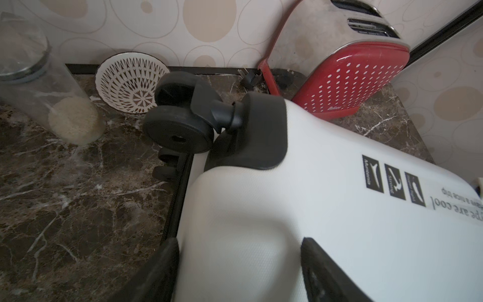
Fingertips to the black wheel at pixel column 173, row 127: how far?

Around 81 millimeters

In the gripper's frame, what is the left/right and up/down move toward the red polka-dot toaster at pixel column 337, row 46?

Right 163 millimeters, then up 105 millimeters

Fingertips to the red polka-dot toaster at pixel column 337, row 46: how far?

Around 326 millimeters

